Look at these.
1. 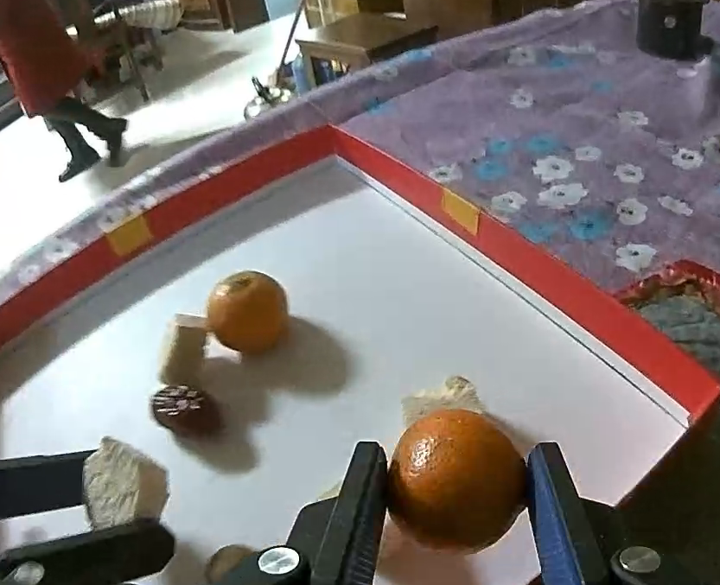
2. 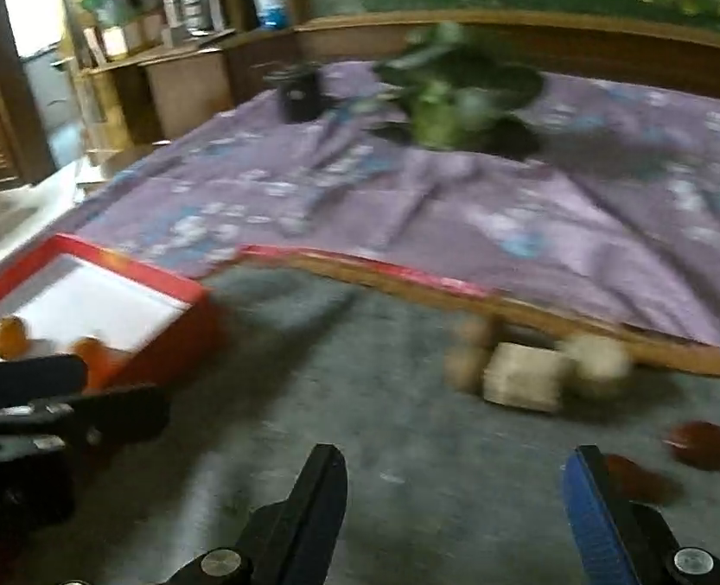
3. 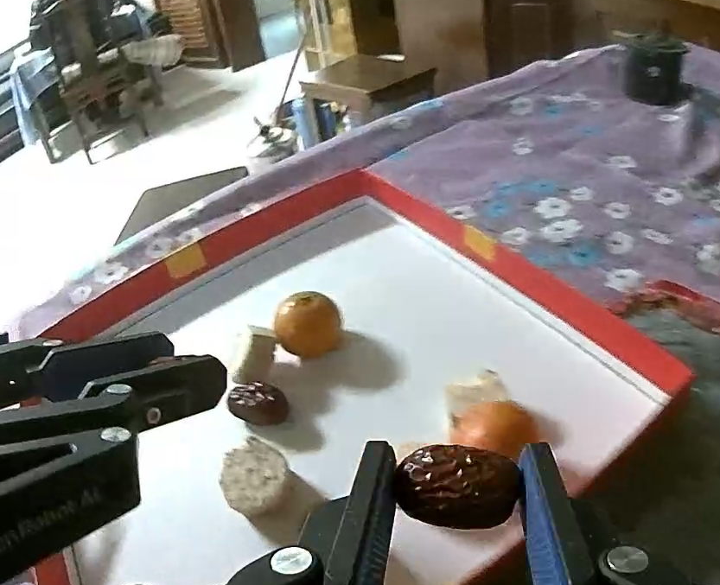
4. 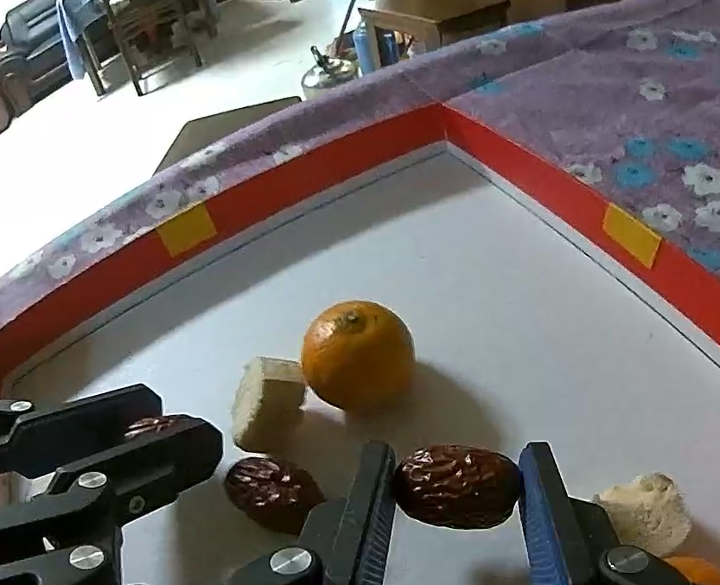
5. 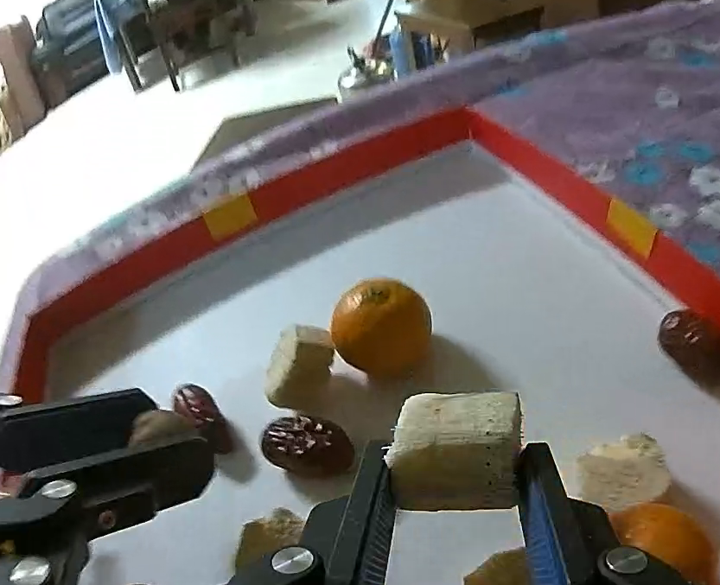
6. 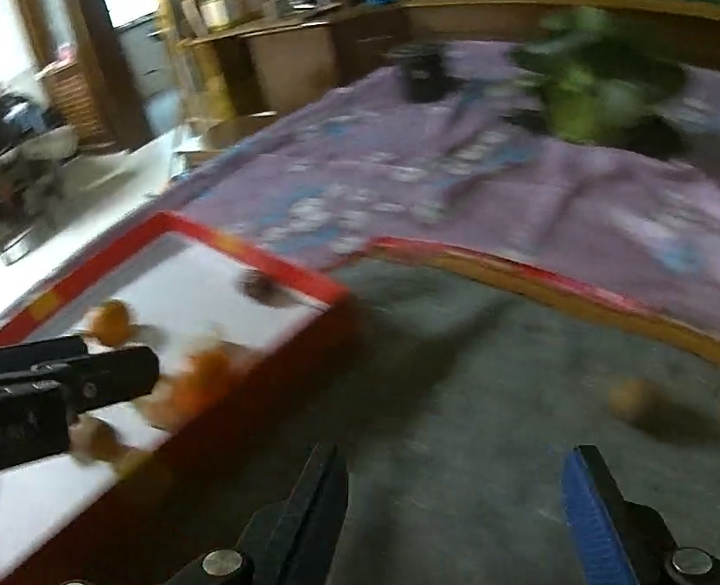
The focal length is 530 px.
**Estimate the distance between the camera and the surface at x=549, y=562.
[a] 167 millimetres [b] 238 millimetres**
a

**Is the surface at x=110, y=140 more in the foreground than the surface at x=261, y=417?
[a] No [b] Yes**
a

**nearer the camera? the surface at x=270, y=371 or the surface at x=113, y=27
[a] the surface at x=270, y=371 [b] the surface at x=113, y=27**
a

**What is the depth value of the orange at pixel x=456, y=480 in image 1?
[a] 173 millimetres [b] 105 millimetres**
b

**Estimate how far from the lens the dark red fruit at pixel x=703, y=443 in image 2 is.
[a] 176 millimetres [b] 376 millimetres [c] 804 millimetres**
a

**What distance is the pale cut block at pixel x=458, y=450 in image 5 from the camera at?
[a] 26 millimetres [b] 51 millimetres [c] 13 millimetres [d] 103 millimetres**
d

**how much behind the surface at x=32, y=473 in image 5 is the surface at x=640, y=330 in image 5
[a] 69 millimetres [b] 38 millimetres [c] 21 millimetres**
a

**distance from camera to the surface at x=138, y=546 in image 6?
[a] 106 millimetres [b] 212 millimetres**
b

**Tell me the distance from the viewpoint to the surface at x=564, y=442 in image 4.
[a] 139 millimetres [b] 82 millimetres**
a

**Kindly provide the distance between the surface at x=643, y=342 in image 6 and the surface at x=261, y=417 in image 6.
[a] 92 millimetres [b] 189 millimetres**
b

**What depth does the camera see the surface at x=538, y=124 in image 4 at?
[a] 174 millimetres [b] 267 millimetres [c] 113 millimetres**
b

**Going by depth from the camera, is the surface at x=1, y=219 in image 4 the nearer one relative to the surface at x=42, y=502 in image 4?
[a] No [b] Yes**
a

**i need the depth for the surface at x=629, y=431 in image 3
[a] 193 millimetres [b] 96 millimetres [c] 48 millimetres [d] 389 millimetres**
a

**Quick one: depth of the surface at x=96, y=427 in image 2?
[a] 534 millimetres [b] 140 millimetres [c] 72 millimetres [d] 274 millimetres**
b

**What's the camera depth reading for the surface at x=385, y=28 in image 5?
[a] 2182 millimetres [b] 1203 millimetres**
a

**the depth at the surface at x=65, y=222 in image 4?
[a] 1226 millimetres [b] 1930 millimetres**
b

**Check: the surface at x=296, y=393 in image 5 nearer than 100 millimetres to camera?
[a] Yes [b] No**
b

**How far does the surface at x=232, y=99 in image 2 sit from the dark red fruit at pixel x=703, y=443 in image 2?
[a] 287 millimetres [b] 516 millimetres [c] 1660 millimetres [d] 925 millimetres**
c

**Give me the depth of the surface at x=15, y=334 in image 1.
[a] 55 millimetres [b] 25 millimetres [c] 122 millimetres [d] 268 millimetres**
d

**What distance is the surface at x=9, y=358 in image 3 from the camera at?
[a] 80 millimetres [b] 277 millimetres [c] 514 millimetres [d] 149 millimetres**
d

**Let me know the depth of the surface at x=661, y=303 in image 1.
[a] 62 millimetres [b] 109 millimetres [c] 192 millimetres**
c

